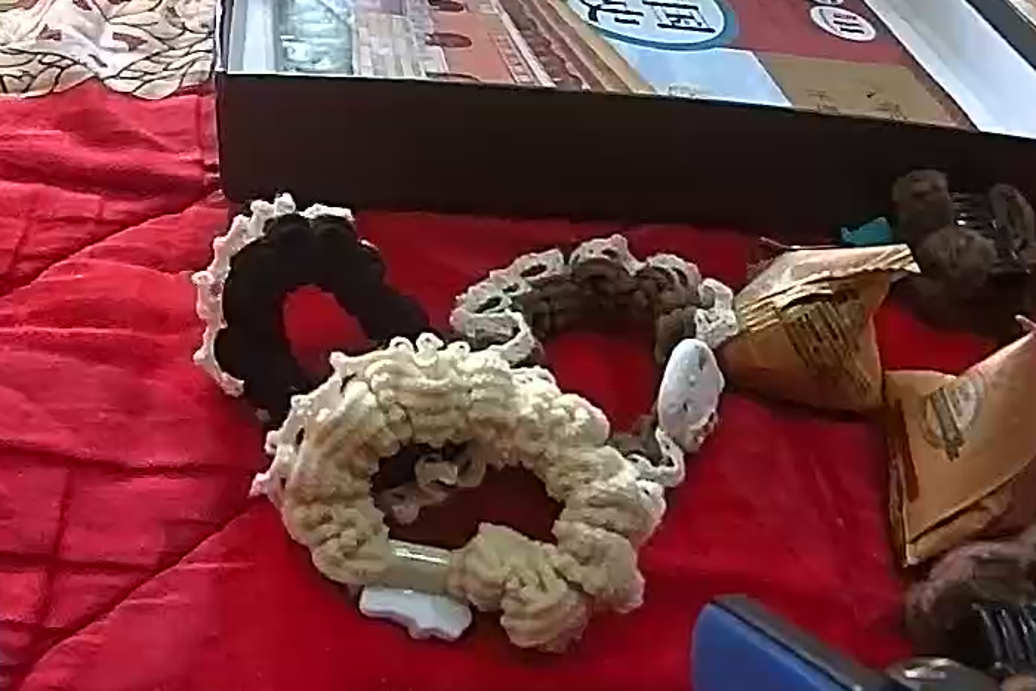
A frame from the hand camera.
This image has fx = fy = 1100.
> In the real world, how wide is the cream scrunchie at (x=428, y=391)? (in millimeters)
About 45 mm, judging by the image.
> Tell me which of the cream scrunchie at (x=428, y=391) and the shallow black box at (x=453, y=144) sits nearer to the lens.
It looks like the cream scrunchie is nearer.
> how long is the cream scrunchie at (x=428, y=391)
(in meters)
Maybe 0.070 m.
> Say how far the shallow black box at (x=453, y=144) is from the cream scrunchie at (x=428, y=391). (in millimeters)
That's roughly 108 mm.
